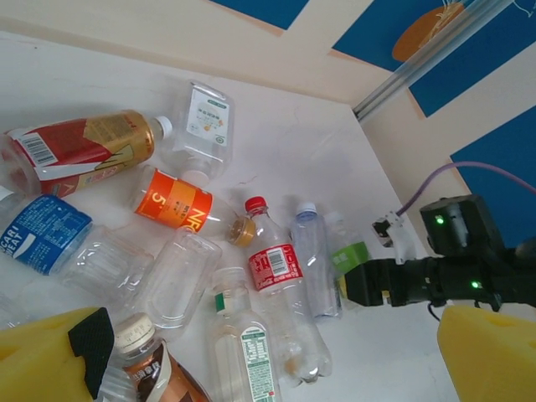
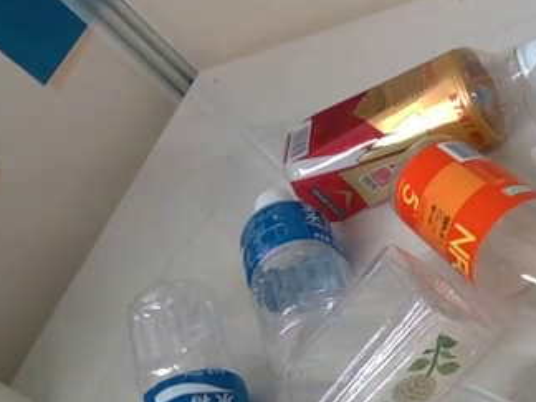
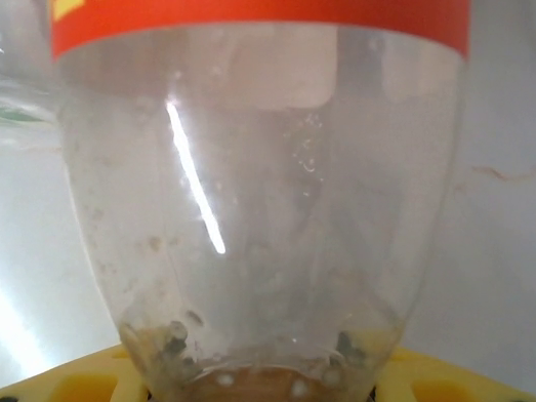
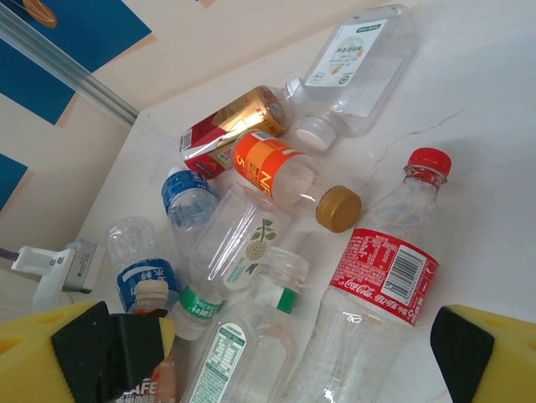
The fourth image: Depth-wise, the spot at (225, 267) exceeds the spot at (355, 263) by 93 mm.
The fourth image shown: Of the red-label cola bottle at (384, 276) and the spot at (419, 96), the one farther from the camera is the spot at (419, 96).
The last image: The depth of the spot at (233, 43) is 568 mm.
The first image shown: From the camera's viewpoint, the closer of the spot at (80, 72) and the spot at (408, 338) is the spot at (80, 72).
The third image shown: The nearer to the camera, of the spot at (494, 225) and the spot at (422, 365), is the spot at (422, 365).
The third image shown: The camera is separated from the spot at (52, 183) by 117 mm.
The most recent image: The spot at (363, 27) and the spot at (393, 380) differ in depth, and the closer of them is the spot at (393, 380).
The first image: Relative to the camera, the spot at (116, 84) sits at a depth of 468 mm.
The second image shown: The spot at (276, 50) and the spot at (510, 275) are 489 mm apart.
